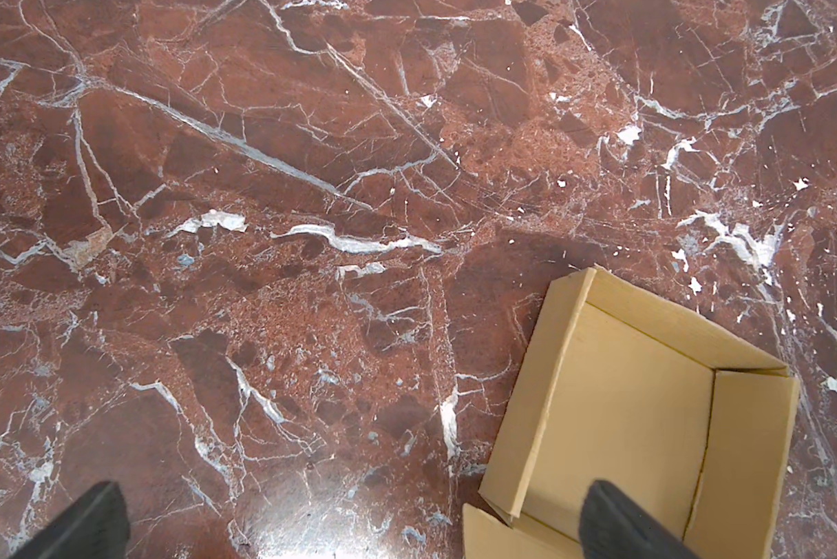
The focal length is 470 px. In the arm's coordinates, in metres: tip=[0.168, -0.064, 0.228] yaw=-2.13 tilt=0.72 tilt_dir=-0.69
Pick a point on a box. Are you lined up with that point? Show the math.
Box: at (617, 406)
Going straight down, the gripper lands at: (309, 416)
Error right in the picture ≈ 0.223 m
Error up in the picture ≈ 0.003 m
Picture right, in the arm's axes = (cos(yaw), sin(yaw)) = (cos(-2.13), sin(-2.13)) = (-0.531, -0.848)
Picture up, in the arm's axes = (-sin(yaw), cos(yaw)) = (0.848, -0.531)
Move = error right * picture right + error up * picture up = 0.223 * (-0.531, -0.848) + 0.003 * (0.848, -0.531) = (-0.116, -0.191) m
Goal = tip + move = (0.168, -0.064) + (-0.116, -0.191) = (0.052, -0.255) m
Length of the move = sqrt((-0.116)^2 + (-0.191)^2) = 0.223 m
Lined up (within 0.02 m)? 0.223 >= 0.02, so no
